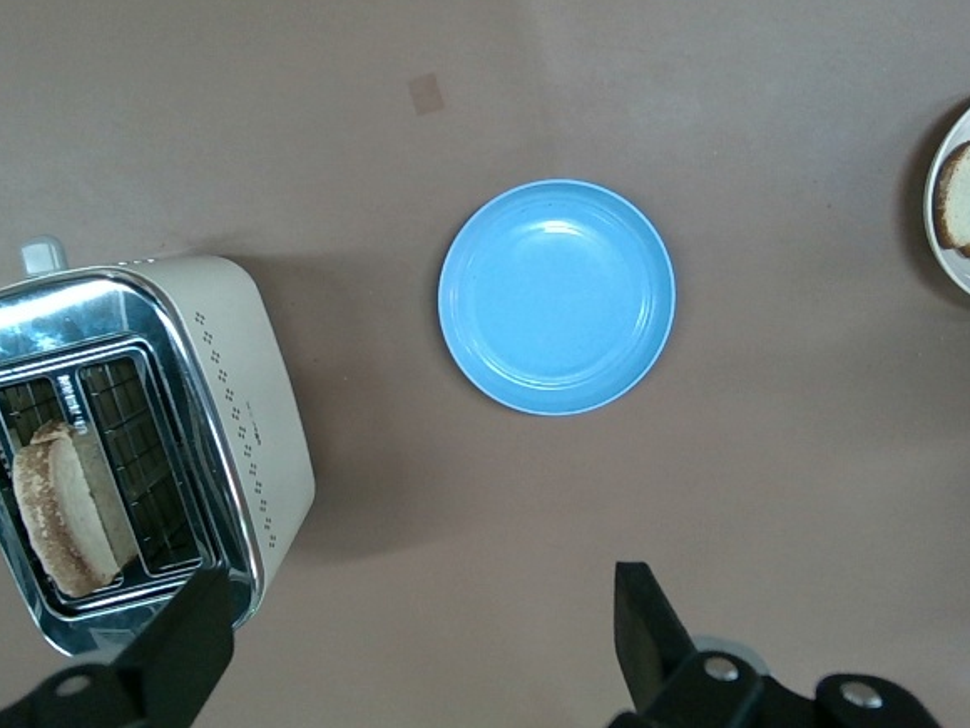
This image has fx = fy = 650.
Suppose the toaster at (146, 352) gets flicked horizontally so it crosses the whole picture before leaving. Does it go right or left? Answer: right
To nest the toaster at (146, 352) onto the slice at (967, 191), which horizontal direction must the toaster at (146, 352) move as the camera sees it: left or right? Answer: right
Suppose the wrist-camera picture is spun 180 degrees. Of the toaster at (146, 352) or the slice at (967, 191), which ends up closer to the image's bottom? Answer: the slice
